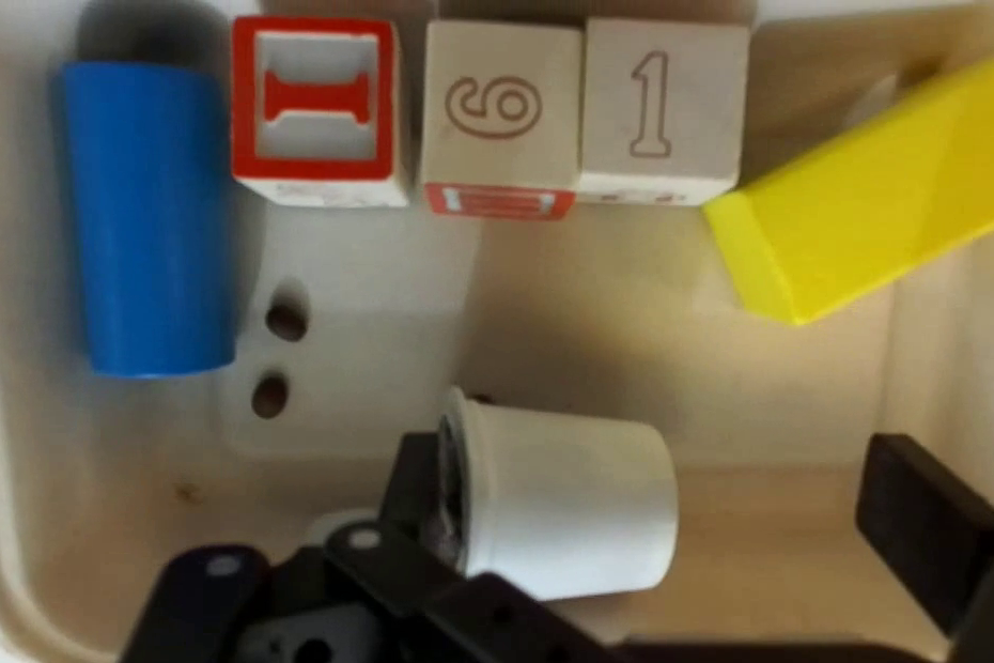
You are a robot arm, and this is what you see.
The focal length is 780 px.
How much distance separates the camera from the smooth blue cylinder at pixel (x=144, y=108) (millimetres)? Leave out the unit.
150
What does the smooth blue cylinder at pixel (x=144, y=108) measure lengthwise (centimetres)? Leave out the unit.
6.1
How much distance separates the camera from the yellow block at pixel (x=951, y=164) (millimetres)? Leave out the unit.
150
